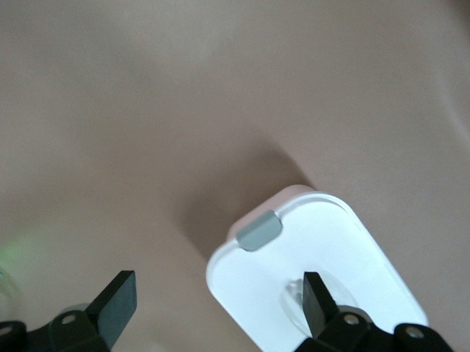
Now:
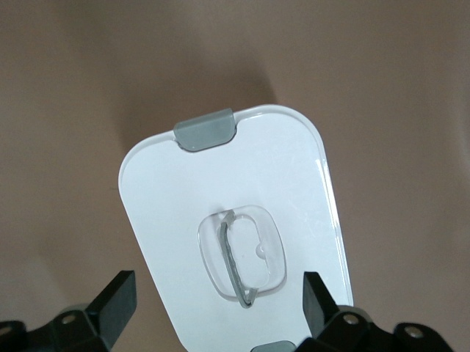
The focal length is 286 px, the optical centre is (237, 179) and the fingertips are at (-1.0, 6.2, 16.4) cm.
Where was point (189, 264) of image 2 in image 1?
[282, 327]
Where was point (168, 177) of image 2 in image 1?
[245, 273]
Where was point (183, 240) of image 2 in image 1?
[271, 312]
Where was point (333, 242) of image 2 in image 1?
[387, 276]
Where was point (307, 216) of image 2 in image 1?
[359, 264]
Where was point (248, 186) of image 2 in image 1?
[306, 258]
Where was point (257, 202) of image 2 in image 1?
[316, 267]
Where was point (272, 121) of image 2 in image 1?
[307, 209]
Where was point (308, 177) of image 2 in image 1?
[349, 238]
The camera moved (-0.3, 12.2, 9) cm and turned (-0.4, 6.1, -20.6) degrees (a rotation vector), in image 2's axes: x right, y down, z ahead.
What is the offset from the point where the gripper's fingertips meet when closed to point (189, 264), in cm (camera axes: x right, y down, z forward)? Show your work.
Match in image 1: (282, 327)
Lens distortion: small
Without the rotation = (282, 327) rotated by (0.4, -6.1, 20.6) degrees = (198, 325)
Parallax in y = 325 - 264 = 61 px
Pixels from centre = 325 - 179 = 146 px
Depth = (focal length · move down - pixels from centre · move ahead) / parallax = (286 · 12.2 - 146 · 9) / 61 = (3489.2 - 1314) / 61 = 2175.2 / 61 = 35.7 cm
Right of the camera = (x - centre x) · depth / focal length = (189 - 237) · 35.7 / 286 = -6.0 cm
Down from the camera = (y - centre y) · depth / focal length = (264 - 179) · 35.7 / 286 = 10.6 cm
Offset = (right, down, depth) - fingertips = (-6.0, 10.6, 35.7) - (-1.0, 6.2, 16.4) = (-5.0, 4.4, 19.3) cm
Between the fingers? no
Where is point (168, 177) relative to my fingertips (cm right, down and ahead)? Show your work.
Match in image 1: (245, 273)
Lens distortion: small
Without the rotation = (245, 273) rotated by (0.4, -6.1, 20.6) degrees = (182, 263)
Parallax in y = 263 - 177 = 86 px
Pixels from centre = 263 - 179 = 84 px
Depth = (focal length · move down - pixels from centre · move ahead) / parallax = (286 · 12.2 - 84 · 9) / 86 = (3489.2 - 756) / 86 = 2733.2 / 86 = 31.8 cm
Right of the camera = (x - centre x) · depth / focal length = (168 - 237) · 31.8 / 286 = -7.7 cm
Down from the camera = (y - centre y) · depth / focal length = (177 - 179) · 31.8 / 286 = -0.2 cm
Offset = (right, down, depth) - fingertips = (-7.7, -0.2, 31.8) - (-1.0, 6.2, 16.4) = (-6.7, -6.4, 15.4) cm
Between the fingers? no
